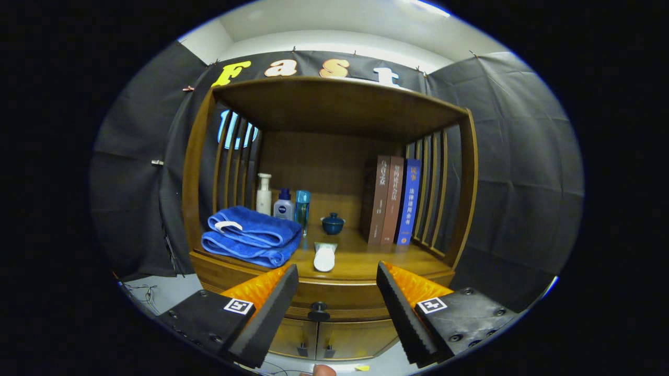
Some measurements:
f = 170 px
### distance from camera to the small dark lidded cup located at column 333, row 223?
~47.7 centimeters.

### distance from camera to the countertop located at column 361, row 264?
~30.8 centimeters.

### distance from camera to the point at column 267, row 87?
~23.8 centimeters.

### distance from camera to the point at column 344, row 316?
~23.2 centimeters.

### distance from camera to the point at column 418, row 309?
~6.0 centimeters.

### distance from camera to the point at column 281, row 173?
~56.4 centimeters.

